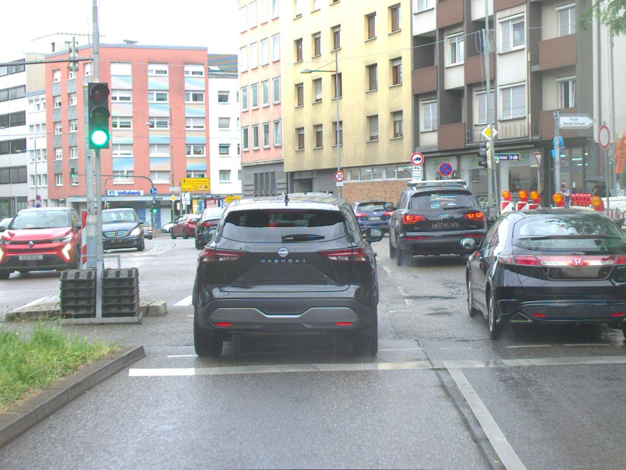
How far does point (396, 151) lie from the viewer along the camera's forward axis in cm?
7143

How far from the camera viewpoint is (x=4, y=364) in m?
10.8

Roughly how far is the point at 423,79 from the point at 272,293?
2229 inches

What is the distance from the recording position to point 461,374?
12041 mm

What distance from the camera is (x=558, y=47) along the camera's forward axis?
5520 cm

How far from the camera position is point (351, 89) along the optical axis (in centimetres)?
7819

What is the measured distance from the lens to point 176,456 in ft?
26.9

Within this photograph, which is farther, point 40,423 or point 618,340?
point 618,340

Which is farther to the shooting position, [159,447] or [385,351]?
[385,351]

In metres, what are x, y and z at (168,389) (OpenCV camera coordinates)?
(-1.20, 1.26, 11.08)

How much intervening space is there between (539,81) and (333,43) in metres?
25.2

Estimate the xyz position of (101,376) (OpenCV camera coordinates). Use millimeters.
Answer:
(-1755, 1171, 11156)

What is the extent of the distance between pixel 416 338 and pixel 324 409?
513 centimetres

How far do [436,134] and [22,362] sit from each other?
188 ft

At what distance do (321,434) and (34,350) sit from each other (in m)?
3.68

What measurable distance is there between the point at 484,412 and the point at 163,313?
8.58 m

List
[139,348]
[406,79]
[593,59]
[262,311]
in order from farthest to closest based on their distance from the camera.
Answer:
[406,79]
[593,59]
[139,348]
[262,311]

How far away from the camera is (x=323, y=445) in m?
8.59

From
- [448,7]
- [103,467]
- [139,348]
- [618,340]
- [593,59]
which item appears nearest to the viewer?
[103,467]

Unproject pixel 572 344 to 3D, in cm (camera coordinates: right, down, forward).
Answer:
(278, 116, 1438)

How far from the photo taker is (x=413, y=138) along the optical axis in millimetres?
69398

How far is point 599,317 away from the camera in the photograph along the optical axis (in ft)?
46.1

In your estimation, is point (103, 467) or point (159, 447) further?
point (159, 447)
